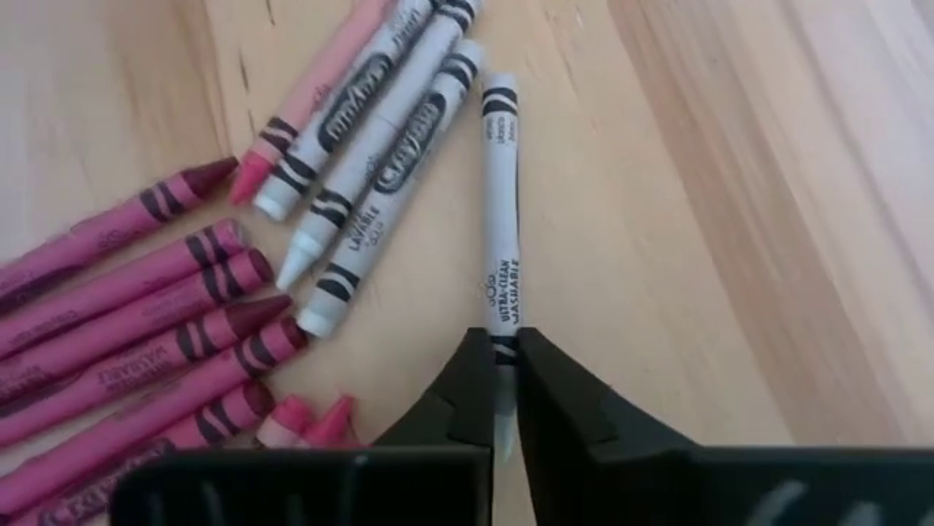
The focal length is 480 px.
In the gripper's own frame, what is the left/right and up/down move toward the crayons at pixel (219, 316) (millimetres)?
left: 64 mm, up: 9 mm
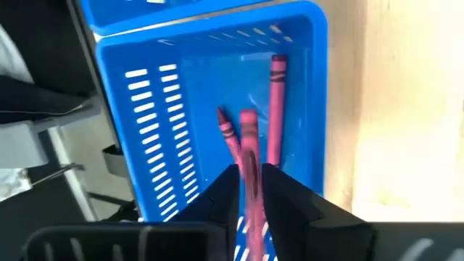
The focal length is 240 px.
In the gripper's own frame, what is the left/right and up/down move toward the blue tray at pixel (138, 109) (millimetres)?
left: 65 mm, up: 20 mm
